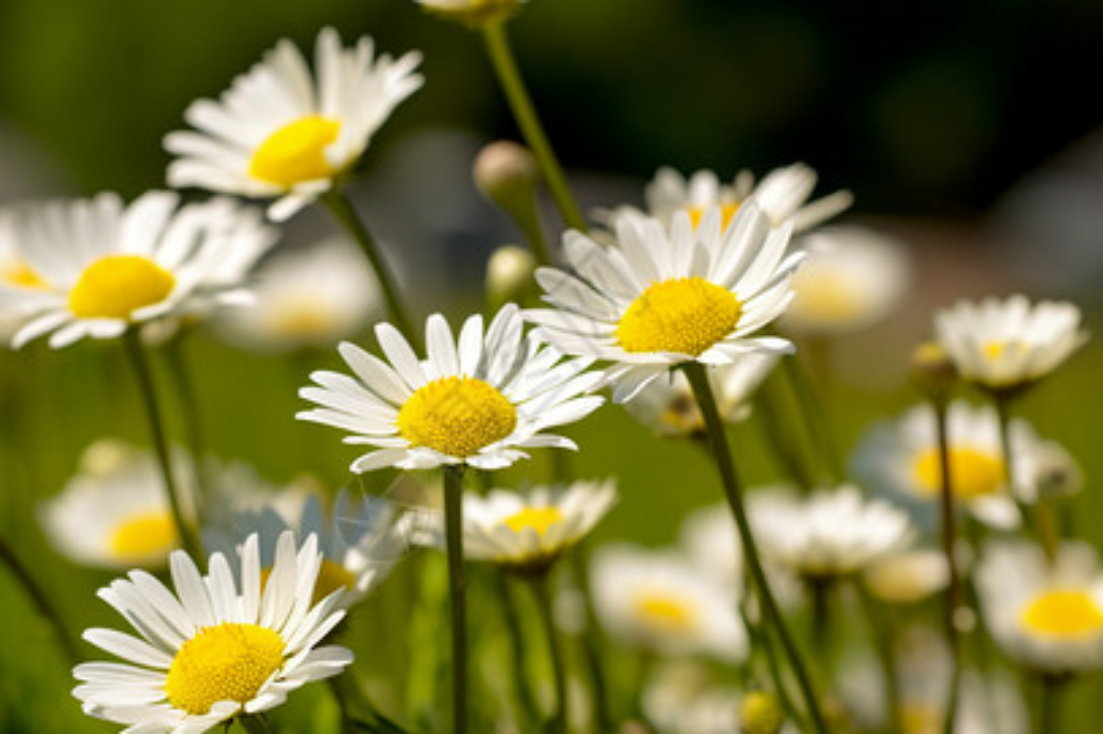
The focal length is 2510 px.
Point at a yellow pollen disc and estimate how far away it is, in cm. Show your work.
Pixel: (678, 318)
Edges: (616, 331), (741, 307)
Size in the image = √((741 − 616)² + (331 − 307)²) = 127 px
True size ≈ 1.5 cm
Depth = focal length × true size ÷ size in the image = 2510 × 1.5 ÷ 127 = 29.6 cm
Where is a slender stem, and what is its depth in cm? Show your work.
Pixel: (161, 445)
Edges: (128, 331), (199, 564)
Size in the image = √((199 − 128)² + (564 − 331)²) = 244 px
True size ≈ 3.4 cm
Depth = focal length × true size ÷ size in the image = 2510 × 3.4 ÷ 244 = 35.0 cm
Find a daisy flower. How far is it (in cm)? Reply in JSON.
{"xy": [123, 266], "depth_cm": 34.7}
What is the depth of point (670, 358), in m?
0.291
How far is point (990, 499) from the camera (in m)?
0.380
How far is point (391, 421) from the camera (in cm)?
30.3
